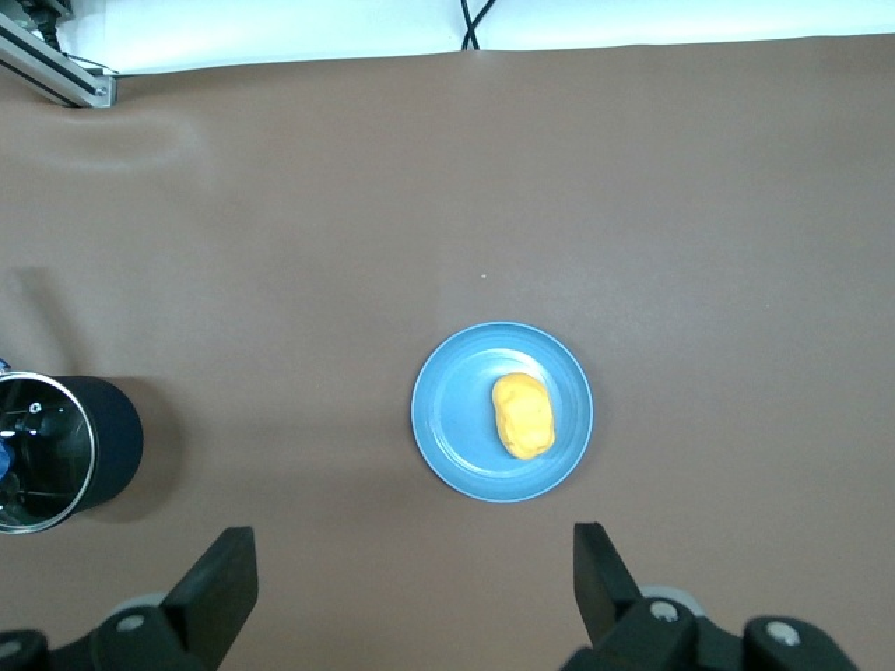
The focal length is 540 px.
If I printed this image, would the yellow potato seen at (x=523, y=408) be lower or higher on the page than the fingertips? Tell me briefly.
In the image, the yellow potato seen at (x=523, y=408) appears higher than the fingertips.
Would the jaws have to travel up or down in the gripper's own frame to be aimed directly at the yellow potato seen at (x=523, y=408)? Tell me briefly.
You'd move down.
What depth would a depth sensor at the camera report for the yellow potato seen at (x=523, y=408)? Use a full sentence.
Looking through the camera, the yellow potato seen at (x=523, y=408) is about 0.565 m away.
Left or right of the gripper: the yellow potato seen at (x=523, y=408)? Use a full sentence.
To line up with the yellow potato seen at (x=523, y=408), the gripper must shift right.
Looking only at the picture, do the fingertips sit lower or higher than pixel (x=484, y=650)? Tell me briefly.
The fingertips are higher in the picture.
